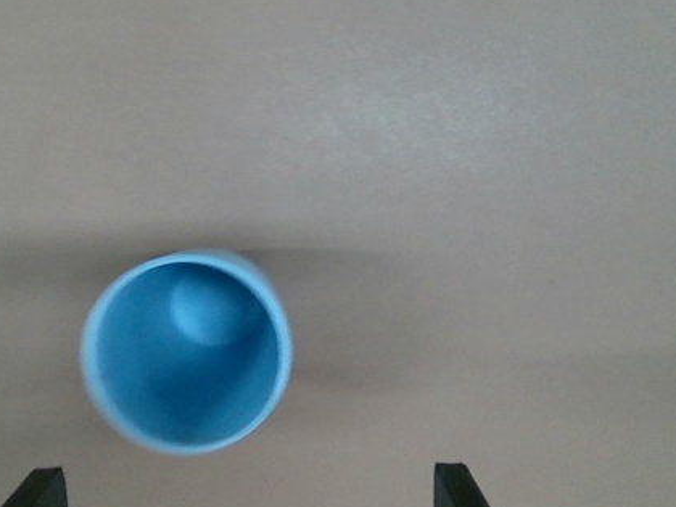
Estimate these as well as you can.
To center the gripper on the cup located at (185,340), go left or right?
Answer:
Pretty sure it's left.
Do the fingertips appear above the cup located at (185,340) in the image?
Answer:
No.
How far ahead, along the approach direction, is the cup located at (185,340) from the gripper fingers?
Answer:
That'd be 0.169 metres.
